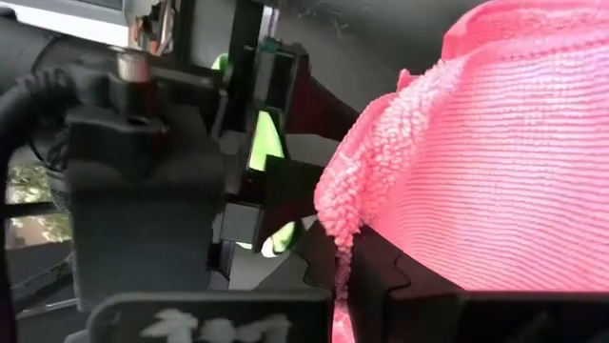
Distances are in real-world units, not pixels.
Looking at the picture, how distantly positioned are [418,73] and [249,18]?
85mm

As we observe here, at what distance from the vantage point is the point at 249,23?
123mm

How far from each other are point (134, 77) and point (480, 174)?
12.4 cm

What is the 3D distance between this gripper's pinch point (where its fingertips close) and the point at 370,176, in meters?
0.021

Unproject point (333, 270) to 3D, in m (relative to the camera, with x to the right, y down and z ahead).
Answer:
(0.006, 0.021, 0.066)

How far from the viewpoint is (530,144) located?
10.9cm

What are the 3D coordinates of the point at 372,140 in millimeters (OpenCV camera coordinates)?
(24, -12, 111)

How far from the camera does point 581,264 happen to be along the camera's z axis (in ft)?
0.331

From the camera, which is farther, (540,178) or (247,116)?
(247,116)

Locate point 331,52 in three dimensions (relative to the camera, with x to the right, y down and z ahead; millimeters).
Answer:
(17, -80, 205)

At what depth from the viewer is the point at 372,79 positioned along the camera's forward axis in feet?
0.580

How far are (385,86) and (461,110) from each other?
59mm

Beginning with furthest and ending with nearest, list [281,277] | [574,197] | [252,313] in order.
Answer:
[574,197]
[281,277]
[252,313]

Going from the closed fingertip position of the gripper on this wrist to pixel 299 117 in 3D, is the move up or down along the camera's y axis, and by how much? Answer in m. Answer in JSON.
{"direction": "up", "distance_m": 0.042}

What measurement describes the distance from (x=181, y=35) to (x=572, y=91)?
48.1 centimetres

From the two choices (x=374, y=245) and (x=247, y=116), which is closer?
(x=374, y=245)

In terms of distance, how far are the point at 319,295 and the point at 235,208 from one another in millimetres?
111

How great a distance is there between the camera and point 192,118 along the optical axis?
4.38 inches

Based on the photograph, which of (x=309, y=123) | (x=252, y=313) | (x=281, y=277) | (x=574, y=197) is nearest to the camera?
(x=252, y=313)

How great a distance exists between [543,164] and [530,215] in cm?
1.9

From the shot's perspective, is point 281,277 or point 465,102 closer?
point 281,277

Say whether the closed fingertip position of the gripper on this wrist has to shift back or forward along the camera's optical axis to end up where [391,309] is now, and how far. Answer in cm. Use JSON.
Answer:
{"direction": "back", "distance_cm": 5.2}

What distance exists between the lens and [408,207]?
128mm

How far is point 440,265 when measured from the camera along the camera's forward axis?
0.414 ft

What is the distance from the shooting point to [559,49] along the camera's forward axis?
0.101 metres

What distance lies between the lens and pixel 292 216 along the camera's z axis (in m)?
0.158

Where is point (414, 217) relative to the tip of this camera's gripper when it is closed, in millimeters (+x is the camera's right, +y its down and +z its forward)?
(35, 0, 19)
